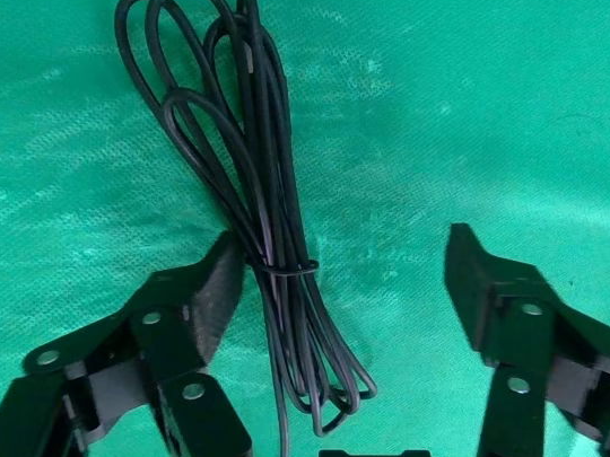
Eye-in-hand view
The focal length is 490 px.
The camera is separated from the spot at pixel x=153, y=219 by 0.152 metres.
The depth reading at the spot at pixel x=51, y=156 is 0.139 metres.
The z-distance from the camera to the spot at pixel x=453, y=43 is 0.157 metres.
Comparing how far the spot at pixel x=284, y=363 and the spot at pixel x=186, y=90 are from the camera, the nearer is the spot at pixel x=186, y=90.
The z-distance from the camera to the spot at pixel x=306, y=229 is 0.166 metres.
